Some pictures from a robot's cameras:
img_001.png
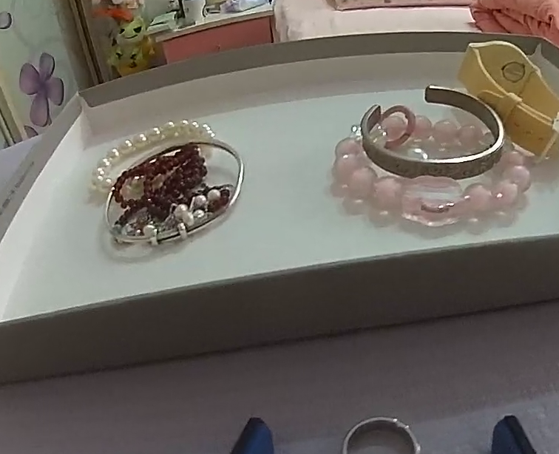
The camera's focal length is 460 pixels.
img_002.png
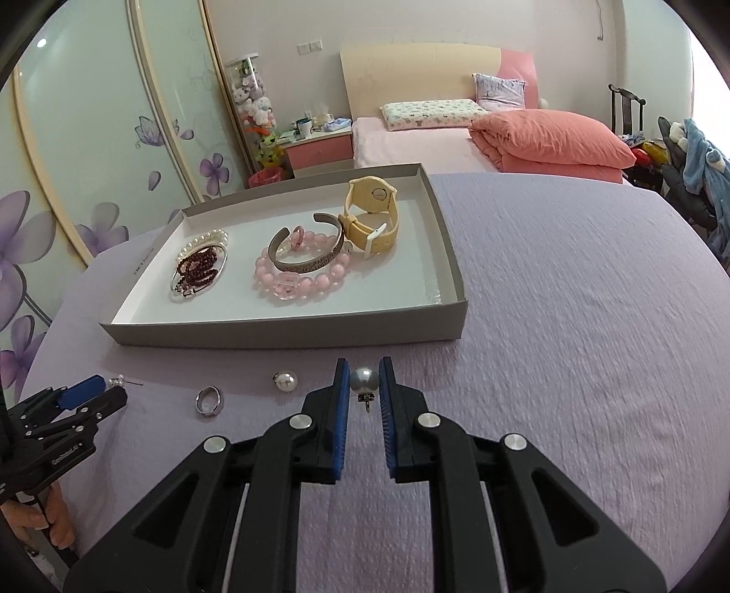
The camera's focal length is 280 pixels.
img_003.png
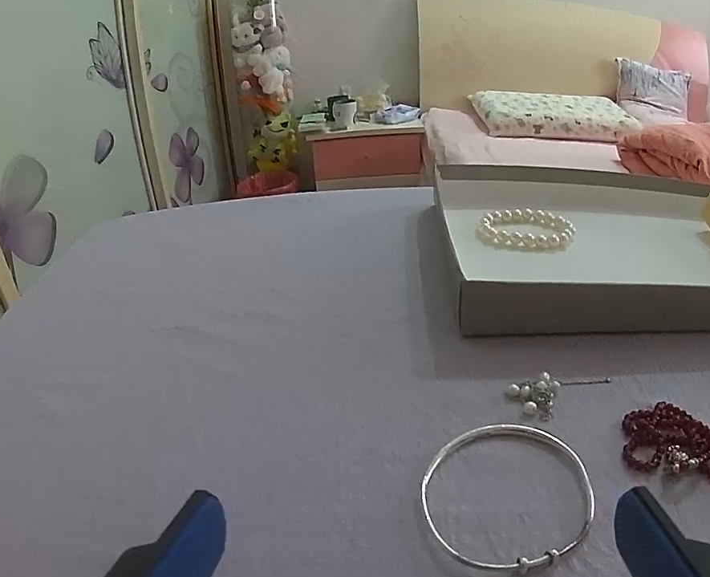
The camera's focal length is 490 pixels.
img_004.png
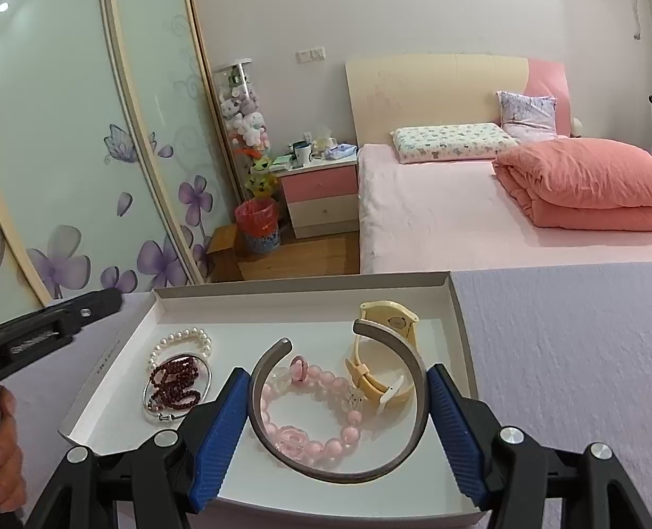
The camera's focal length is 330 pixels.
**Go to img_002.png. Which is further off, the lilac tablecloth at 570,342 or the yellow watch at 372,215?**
The yellow watch is the more distant one.

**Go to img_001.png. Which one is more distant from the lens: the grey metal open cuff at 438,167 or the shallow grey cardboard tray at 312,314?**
It's the grey metal open cuff.

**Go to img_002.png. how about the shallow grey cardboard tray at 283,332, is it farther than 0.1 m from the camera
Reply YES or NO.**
YES

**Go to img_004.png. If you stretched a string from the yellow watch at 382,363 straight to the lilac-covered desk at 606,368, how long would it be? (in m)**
Straight line: 0.194 m.

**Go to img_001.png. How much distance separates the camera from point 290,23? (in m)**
Point 290,23 sits about 1.487 m away.

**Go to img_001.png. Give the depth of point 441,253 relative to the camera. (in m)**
Around 0.117 m.

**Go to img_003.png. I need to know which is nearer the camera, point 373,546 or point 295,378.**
The nearer one is point 373,546.

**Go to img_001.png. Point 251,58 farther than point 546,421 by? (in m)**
Point 251,58 is 0.181 m farther back.

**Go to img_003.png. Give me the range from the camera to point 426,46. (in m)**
It's about 1.968 m away.

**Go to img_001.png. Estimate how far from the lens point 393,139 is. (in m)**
0.217 m from the camera.

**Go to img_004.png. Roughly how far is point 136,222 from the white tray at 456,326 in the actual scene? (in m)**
Straight line: 1.392 m.

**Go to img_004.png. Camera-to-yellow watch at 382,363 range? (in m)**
The yellow watch at 382,363 sits about 0.248 m away.

